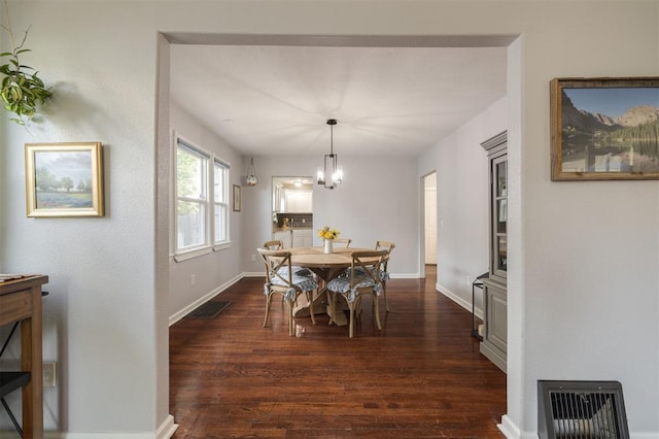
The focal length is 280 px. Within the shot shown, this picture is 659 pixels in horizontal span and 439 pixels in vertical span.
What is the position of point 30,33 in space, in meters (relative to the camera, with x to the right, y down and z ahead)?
(-1.59, -0.99, 1.47)

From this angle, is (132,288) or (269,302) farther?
(269,302)

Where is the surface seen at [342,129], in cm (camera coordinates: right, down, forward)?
(18, -129, 396)

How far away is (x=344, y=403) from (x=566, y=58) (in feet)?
7.86

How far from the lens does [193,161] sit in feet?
12.6

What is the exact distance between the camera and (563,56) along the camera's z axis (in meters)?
1.48

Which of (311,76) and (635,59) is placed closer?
(635,59)

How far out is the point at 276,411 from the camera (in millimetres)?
1741

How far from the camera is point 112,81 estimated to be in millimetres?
1475

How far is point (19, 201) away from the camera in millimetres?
1484

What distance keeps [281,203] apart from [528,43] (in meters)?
6.86

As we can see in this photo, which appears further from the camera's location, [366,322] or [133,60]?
[366,322]

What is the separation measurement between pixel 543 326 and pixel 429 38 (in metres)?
1.67

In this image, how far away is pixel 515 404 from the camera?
1527mm

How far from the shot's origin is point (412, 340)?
2.75m

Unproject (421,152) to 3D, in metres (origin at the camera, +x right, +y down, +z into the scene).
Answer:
(1.77, -1.29, 5.31)

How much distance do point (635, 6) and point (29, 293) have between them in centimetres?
342

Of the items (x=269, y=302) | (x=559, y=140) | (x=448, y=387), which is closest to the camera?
(x=559, y=140)

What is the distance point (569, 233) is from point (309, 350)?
83.8 inches

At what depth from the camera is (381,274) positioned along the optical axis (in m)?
3.42

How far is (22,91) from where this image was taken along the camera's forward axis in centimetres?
137

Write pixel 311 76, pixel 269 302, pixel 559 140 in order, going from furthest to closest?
1. pixel 269 302
2. pixel 311 76
3. pixel 559 140

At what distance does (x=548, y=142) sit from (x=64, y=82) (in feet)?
8.52
